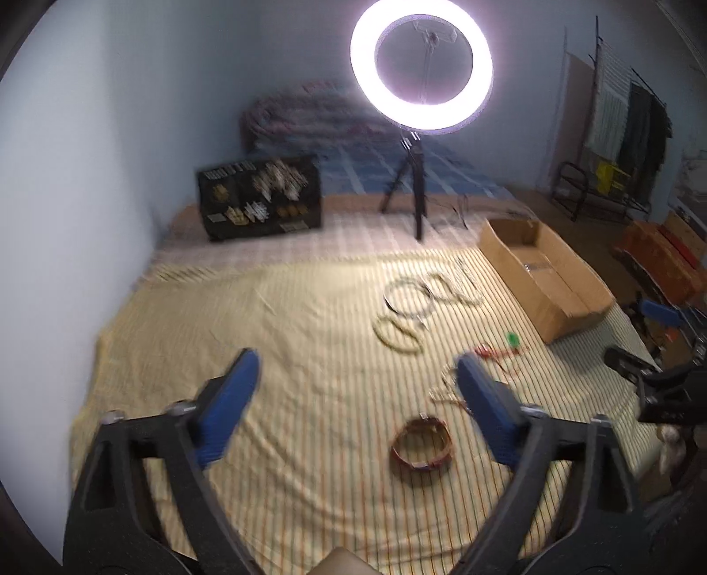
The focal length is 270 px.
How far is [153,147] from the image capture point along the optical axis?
40.8 cm

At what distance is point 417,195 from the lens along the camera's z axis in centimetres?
49.5

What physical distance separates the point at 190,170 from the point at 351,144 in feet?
2.469

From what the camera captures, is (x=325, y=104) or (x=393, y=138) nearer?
(x=325, y=104)

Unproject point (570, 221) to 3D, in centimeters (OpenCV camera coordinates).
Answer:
(154.9, -41.3, 146.7)

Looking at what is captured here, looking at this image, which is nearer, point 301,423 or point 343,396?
point 301,423

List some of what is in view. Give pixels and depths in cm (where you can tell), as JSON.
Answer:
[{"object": "box", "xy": [545, 274], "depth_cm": 43.4}, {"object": "red-brown bangle", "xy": [421, 445]}]

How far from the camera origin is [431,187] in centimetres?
77.8

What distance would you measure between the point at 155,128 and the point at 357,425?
65.8cm

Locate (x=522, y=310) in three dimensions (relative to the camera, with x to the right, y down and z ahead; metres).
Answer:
(0.267, 0.050, 0.371)

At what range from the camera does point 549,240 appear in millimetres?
462

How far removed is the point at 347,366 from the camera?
0.993 ft

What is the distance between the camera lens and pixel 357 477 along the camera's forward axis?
20.7 cm

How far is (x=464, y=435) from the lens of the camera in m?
0.236

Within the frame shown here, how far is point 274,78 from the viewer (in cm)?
112.8

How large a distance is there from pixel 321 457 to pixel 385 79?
1.723ft

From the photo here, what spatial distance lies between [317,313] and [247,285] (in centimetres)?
12.3

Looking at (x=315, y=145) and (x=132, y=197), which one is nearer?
(x=132, y=197)
